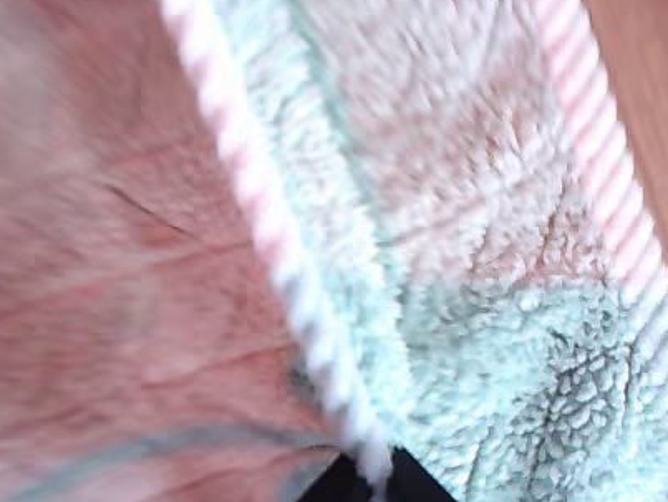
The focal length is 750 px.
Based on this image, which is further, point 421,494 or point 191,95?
point 191,95

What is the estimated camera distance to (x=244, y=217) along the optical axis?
153mm

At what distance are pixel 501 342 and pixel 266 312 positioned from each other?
0.161 feet

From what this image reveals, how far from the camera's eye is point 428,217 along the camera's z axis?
153mm

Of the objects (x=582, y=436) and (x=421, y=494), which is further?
(x=582, y=436)

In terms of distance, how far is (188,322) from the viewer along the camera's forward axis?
15.3 centimetres

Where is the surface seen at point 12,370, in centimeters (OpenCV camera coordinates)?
(-6.4, 2.4, 15.2)

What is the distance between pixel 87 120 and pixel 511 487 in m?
0.113

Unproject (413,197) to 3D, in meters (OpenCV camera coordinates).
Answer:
(0.016, -0.011, 0.153)

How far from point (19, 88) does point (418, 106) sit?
0.078 metres

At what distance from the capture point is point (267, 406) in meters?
0.154

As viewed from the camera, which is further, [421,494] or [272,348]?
[272,348]

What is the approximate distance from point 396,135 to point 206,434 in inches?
2.86

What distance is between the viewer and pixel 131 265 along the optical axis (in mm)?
152

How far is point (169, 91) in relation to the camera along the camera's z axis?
0.152 meters

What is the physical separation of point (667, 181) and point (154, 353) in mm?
114

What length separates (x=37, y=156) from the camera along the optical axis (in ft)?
0.497

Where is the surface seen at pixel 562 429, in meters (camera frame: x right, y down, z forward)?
(0.048, 0.037, 0.153)

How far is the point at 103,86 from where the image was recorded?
0.496 ft

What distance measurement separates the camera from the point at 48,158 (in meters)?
0.151
